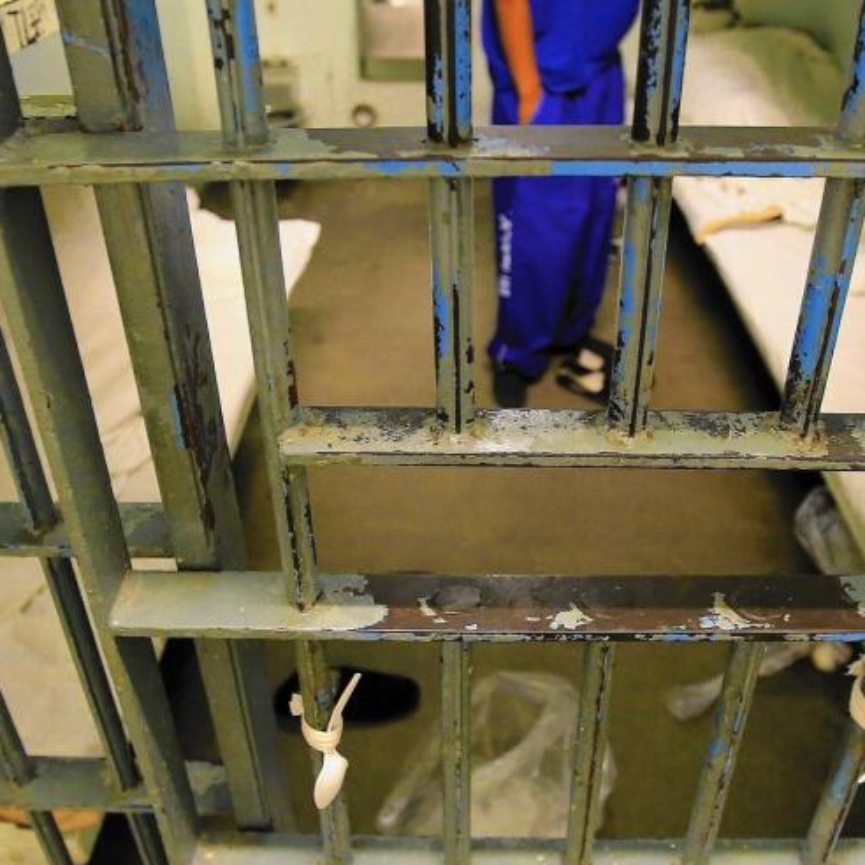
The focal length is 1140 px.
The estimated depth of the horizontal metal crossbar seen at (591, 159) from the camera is 896 mm.
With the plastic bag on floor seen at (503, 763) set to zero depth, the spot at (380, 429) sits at -859 mm.
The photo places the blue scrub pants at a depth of 3027 mm.
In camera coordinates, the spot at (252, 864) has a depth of 1289 mm.
